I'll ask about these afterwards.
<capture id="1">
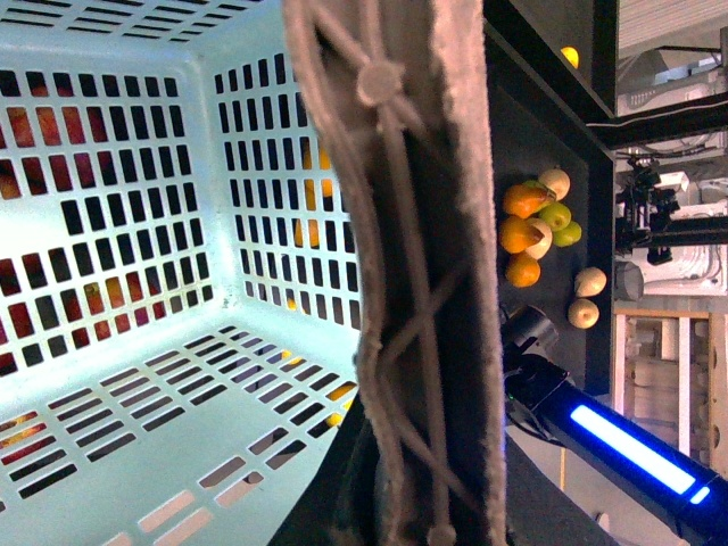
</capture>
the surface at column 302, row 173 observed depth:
293 millimeters
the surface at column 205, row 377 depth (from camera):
301 millimeters
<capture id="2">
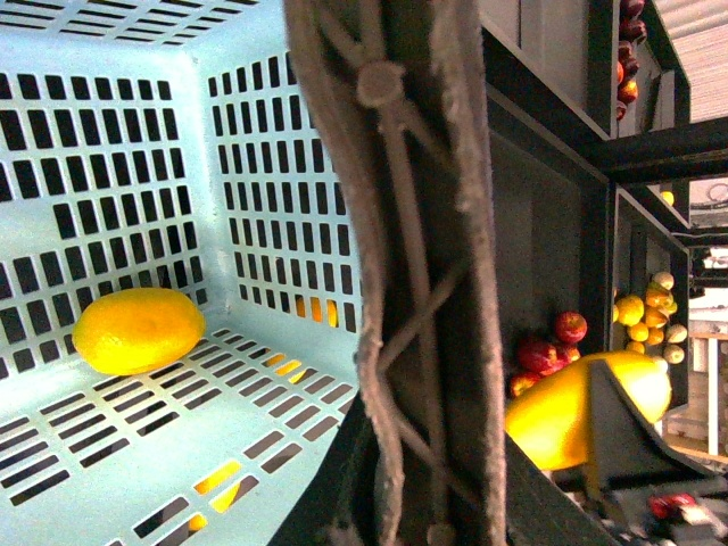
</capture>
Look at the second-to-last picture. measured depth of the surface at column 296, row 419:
264 millimeters
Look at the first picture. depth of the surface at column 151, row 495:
219 millimeters
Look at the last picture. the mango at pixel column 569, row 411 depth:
222 millimeters
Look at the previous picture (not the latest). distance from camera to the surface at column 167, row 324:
332 millimeters
